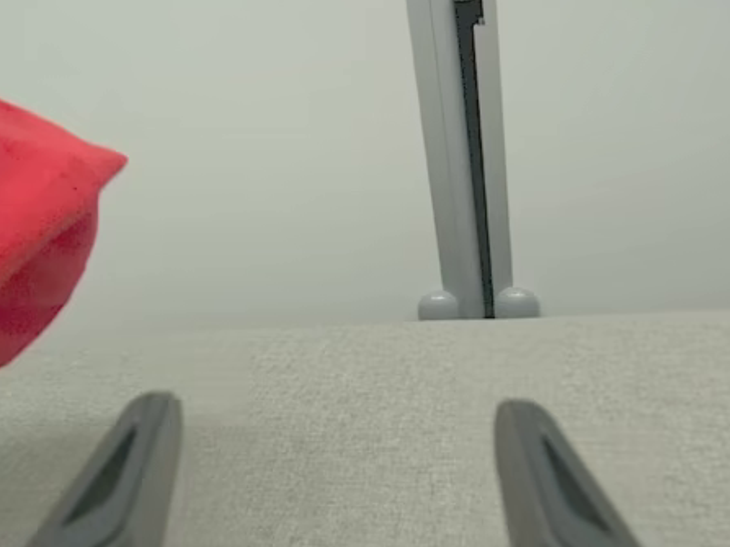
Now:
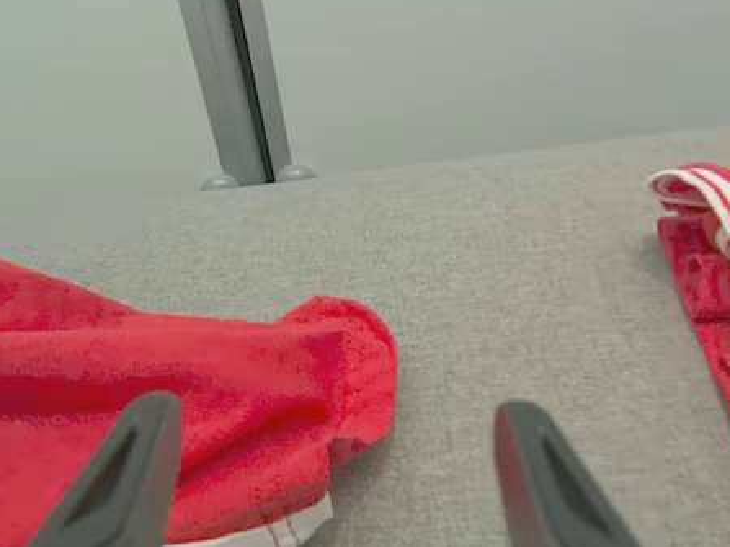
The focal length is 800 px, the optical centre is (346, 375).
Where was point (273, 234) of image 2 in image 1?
[537, 381]
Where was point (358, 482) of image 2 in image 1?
out of view
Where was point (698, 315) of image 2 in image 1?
out of view
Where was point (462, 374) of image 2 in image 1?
out of view
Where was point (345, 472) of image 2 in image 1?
out of view
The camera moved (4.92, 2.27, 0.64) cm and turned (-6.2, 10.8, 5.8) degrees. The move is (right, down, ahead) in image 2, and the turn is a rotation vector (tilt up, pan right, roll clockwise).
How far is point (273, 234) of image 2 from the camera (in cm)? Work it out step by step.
Match in image 1: (537, 381)
Lens distortion: small
With the camera's turn undone = (537, 381) rotated by (6.2, -10.8, -5.8) degrees = (379, 284)
Parallax in x = 379 - 273 = 106 px
Pixels from centre = 379 - 346 = 33 px
Depth = (focal length · move right - pixels from centre · move ahead) / parallax = (800 · 4.92 - 33 · 0.64) / 106 = (3936 - 21.12) / 106 = 3914.88 / 106 = 36.9 cm
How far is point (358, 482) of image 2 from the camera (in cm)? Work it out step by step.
Match in image 1: out of view, so can't triangulate
Depth ≈ 22.9 cm
